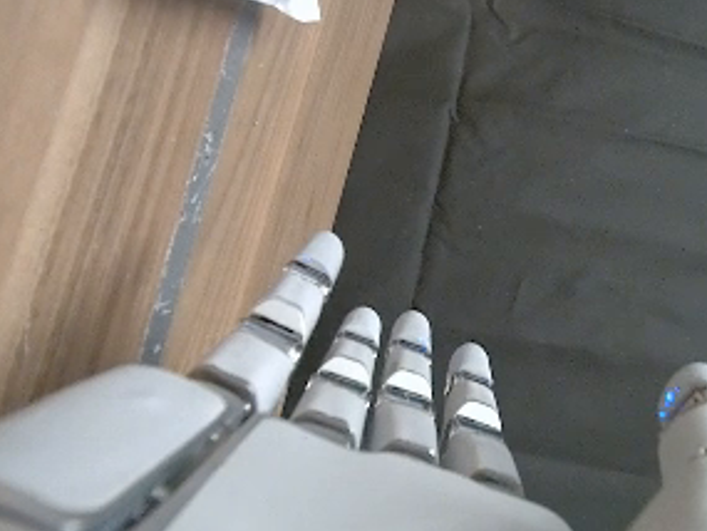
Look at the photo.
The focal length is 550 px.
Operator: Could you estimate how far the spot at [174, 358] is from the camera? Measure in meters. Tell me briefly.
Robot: The camera sees the spot at [174, 358] at a depth of 0.267 m.
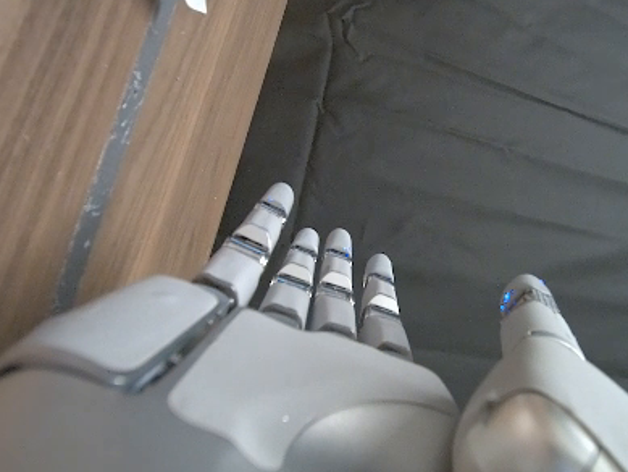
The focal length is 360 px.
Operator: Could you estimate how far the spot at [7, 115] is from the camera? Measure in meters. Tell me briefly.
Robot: The camera sees the spot at [7, 115] at a depth of 0.138 m.
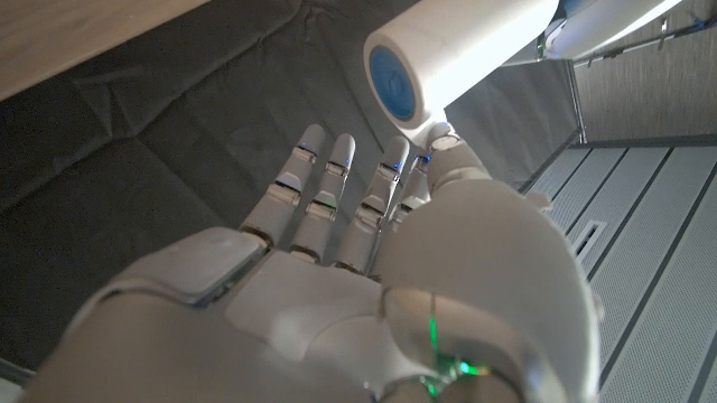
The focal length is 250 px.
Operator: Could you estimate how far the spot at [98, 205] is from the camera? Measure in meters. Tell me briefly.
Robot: The camera sees the spot at [98, 205] at a depth of 0.417 m.
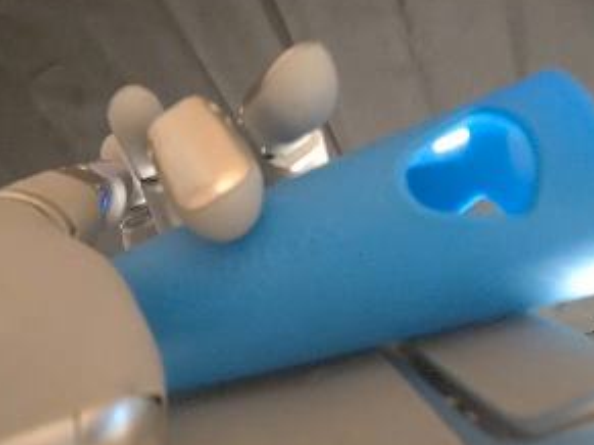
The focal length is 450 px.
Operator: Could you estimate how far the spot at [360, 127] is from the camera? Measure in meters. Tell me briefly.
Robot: The camera sees the spot at [360, 127] at a depth of 0.559 m.
